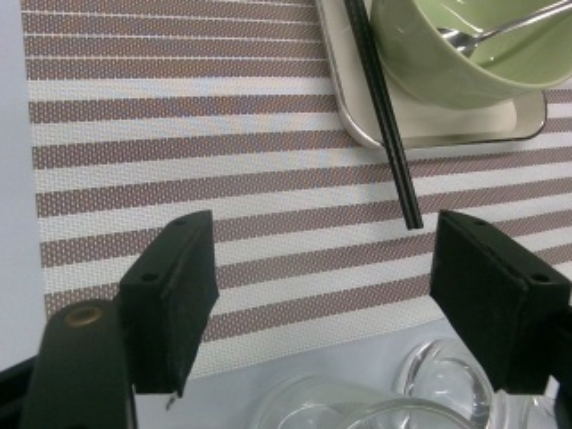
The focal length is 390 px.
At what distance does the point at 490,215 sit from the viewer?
0.804 feet

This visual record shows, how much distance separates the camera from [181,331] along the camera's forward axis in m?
0.077

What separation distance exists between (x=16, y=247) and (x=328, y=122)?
6.60 inches

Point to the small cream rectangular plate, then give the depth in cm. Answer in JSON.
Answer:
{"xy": [522, 117], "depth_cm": 26.2}

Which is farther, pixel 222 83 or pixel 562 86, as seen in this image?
pixel 562 86

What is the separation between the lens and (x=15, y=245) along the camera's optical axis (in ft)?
0.547

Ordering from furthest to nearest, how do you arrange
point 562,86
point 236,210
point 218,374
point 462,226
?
1. point 562,86
2. point 236,210
3. point 218,374
4. point 462,226

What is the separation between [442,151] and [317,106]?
0.086 metres

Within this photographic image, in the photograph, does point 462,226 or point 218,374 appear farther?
point 218,374

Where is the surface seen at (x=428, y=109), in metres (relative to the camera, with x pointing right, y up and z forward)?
(0.090, 0.066, 0.245)

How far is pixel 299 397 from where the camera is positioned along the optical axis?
0.186 m

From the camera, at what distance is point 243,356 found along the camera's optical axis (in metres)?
0.183

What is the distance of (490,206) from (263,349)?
16.9 centimetres

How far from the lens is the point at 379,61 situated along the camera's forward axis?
0.736 feet

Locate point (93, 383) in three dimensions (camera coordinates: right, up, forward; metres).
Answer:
(-0.026, -0.023, 0.053)

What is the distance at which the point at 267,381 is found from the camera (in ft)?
0.602

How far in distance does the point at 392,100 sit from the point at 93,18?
0.173 metres

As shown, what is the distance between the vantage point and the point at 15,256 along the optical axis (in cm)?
16.6
